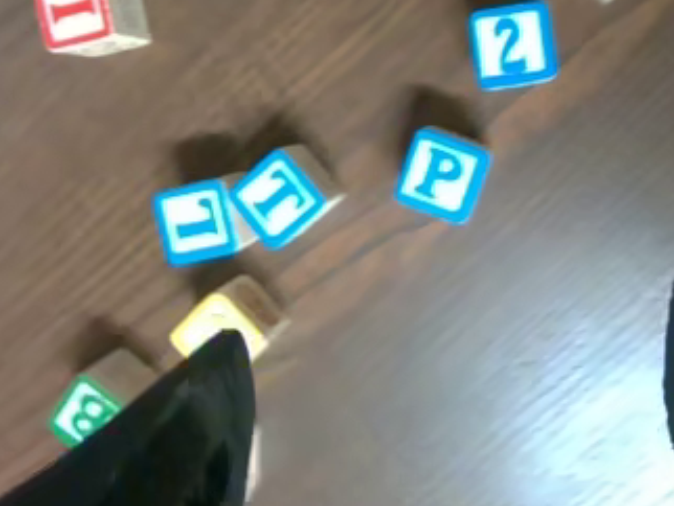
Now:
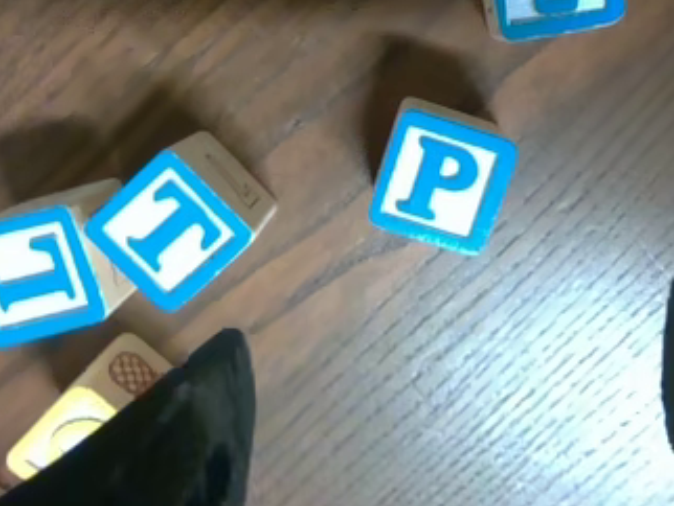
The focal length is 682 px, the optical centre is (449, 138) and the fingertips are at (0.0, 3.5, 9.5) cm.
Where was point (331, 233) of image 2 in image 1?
[378, 214]
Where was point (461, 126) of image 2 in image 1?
[455, 140]
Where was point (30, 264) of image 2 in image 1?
[196, 215]
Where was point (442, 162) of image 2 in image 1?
[442, 162]
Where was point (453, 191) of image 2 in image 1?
[448, 181]
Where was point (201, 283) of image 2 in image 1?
[294, 232]
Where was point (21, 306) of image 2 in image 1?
[189, 240]
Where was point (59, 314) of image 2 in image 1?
[210, 247]
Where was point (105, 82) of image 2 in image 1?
[244, 111]
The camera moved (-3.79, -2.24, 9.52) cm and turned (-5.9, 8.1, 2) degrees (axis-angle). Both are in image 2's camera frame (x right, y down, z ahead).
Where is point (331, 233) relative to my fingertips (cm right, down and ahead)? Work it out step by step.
In image 1: (378, 214)
Lens distortion: small
With the camera's turn undone = (378, 214) rotated by (5.9, -8.1, -2) degrees = (281, 149)
Parallax in y = 149 − 233 = -84 px
Pixels from centre = 149 − 138 = 11 px
Depth = (focal length × move down − pixels from centre × move ahead) ÷ parallax = (682 × (-2.24) − 11 × 9.52) ÷ (-84) = (-1527.68 − 104.72) ÷ (-84) = -1632.4 ÷ (-84) = 19.4 cm
Right of the camera = (x − centre x) × depth ÷ focal length = (331 − 449) × 19.4 ÷ 682 = -3.4 cm
Down from the camera = (y − centre y) × depth ÷ focal length = (233 − 138) × 19.4 ÷ 682 = 2.7 cm
Offset = (right, down, depth) − fingertips = (-3.4, 2.7, 19.4) − (0.0, 3.5, 9.5) = (-3.4, -0.8, 9.9) cm
Between the fingers? no
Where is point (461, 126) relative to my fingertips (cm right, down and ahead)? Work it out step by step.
In image 1: (455, 140)
Lens distortion: small
With the camera's turn undone = (455, 140) rotated by (5.9, -8.1, -2) degrees = (357, 71)
Parallax in x = 357 − 461 = -104 px
Pixels from centre = 357 − 449 = -92 px
Depth = (focal length × move right − pixels from centre × move ahead) ÷ parallax = (682 × (-3.79) − (-92) × 9.52) ÷ (-104) = (-2584.78 − (-875.84)) ÷ (-104) = -1708.94 ÷ (-104) = 16.4 cm
Right of the camera = (x − centre x) × depth ÷ focal length = (461 − 449) × 16.4 ÷ 682 = 0.3 cm
Down from the camera = (y − centre y) × depth ÷ focal length = (126 − 138) × 16.4 ÷ 682 = -0.3 cm
Offset = (right, down, depth) − fingertips = (0.3, -0.3, 16.4) − (0.0, 3.5, 9.5) = (0.3, -3.8, 6.9) cm
Between the fingers? no
